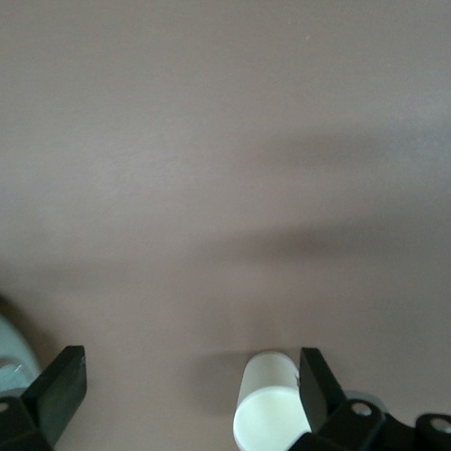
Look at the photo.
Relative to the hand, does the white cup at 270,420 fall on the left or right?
Right

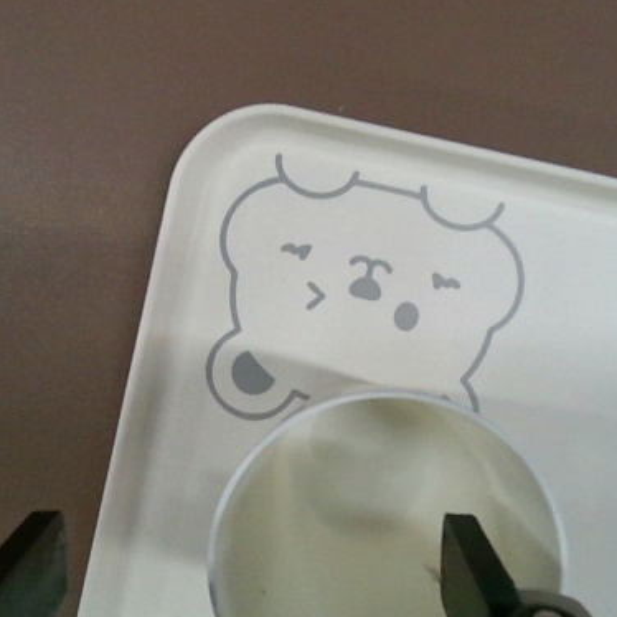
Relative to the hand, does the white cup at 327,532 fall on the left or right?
Right

